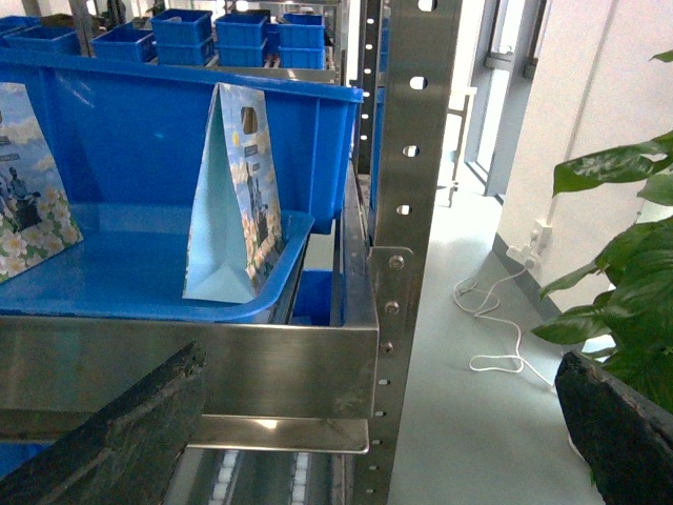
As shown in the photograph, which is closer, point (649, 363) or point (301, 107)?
point (301, 107)

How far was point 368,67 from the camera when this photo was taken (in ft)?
2.872

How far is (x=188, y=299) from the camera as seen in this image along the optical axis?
329 millimetres

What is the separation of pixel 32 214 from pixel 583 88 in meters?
1.559

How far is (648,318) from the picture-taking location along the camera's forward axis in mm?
788

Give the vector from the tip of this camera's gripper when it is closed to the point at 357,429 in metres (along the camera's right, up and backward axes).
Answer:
(-0.002, -0.094, -0.194)

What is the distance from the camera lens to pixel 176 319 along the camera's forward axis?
249 millimetres

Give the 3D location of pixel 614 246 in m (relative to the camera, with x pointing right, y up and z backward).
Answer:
(0.566, 0.034, -0.886)

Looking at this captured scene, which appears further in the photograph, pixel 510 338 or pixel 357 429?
pixel 510 338

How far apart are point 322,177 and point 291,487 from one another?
25.77 inches

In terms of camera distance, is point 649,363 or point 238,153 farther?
point 649,363

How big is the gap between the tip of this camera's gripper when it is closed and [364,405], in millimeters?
183

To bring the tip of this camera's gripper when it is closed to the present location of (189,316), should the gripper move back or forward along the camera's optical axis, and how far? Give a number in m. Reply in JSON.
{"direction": "forward", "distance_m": 0.150}

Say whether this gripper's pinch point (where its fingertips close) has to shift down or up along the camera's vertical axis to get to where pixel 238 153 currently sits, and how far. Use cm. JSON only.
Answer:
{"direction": "up", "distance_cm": 10.2}

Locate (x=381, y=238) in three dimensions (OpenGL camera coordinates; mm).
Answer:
(30, 21, -366)

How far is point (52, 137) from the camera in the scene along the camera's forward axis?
0.458 m

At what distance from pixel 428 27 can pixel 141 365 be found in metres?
0.291

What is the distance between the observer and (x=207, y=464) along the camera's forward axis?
0.890 metres

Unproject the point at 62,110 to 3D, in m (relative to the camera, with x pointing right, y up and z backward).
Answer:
(-0.306, 0.164, -0.449)

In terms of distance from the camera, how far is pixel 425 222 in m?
0.359

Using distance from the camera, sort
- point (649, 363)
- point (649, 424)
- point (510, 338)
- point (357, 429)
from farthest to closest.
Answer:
point (510, 338) → point (649, 363) → point (357, 429) → point (649, 424)

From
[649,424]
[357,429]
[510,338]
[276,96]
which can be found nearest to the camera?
[649,424]

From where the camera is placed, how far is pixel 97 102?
44.7cm

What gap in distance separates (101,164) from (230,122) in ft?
0.888

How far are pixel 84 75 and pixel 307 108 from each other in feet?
0.769

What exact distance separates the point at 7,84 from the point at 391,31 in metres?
0.340

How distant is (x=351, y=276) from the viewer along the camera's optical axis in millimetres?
332
